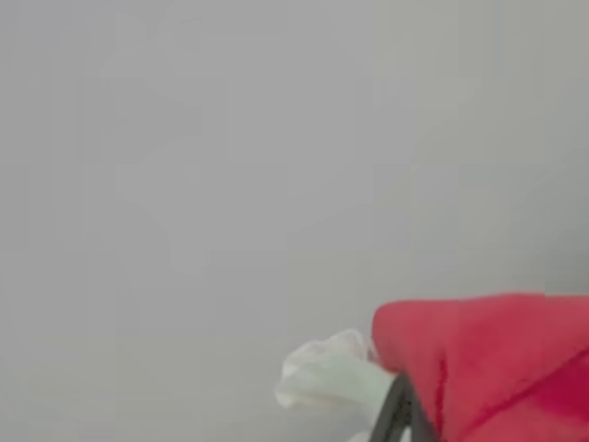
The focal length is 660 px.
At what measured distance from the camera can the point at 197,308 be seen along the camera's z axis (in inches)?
19.01

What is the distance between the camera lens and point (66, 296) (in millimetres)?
456

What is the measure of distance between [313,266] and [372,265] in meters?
0.046

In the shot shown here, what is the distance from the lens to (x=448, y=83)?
0.458 meters

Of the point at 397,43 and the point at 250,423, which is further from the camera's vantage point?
the point at 250,423

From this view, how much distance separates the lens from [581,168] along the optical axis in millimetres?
521

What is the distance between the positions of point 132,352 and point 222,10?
9.25 inches

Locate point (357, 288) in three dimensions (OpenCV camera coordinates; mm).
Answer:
(48, 51, 512)

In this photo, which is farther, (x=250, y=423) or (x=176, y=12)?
(x=250, y=423)

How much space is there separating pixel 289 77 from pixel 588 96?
23.6 cm

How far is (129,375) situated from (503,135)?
32.0 cm

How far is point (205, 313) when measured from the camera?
1.596 feet

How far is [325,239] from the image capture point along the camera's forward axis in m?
0.485

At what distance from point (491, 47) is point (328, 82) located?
0.119 meters

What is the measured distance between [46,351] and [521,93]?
369 millimetres

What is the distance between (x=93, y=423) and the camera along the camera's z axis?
1.644 feet

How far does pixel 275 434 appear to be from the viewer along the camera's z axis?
1.814ft

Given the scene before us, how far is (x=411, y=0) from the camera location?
427 millimetres

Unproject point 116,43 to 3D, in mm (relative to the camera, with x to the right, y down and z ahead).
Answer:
(-93, -95, 400)

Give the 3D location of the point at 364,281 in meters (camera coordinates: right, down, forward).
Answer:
(0.053, 0.046, 0.511)
